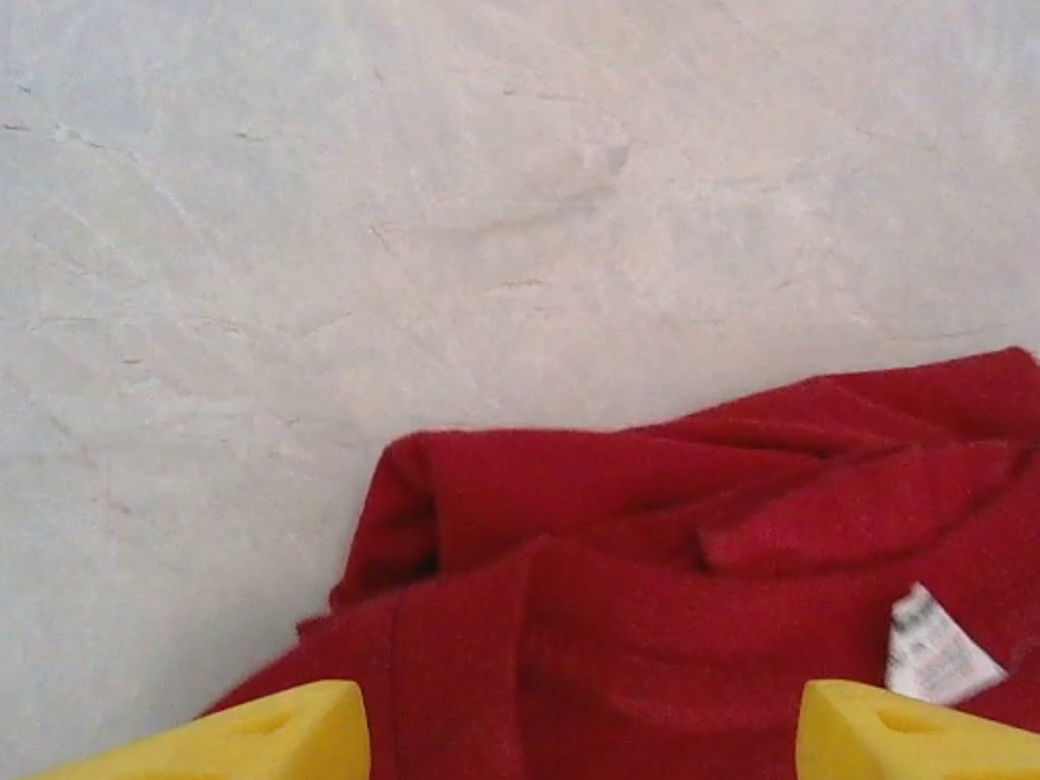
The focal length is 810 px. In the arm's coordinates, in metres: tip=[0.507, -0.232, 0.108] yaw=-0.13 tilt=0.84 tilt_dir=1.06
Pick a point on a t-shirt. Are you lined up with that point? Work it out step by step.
T-shirt: pixel (630, 622)
Going straight down, the gripper lands at: (494, 714)
Error right in the picture ≈ 0.023 m
Error up in the picture ≈ 0.014 m
Picture right, in the arm's axes = (cos(yaw), sin(yaw)) = (cos(-0.13), sin(-0.13)) = (0.992, -0.130)
Picture up, in the arm's axes = (-sin(yaw), cos(yaw)) = (0.130, 0.992)
Move = error right × picture right + error up × picture up = 0.023 × (0.992, -0.130) + 0.014 × (0.130, 0.992) = (0.025, 0.011) m
Goal = tip + move = (0.507, -0.232) + (0.025, 0.011) = (0.532, -0.221) m
Distance to move = √(0.025² + 0.011²) = 0.027 m
Lined up (within 0.02 m)? 0.027 ≥ 0.02, so no
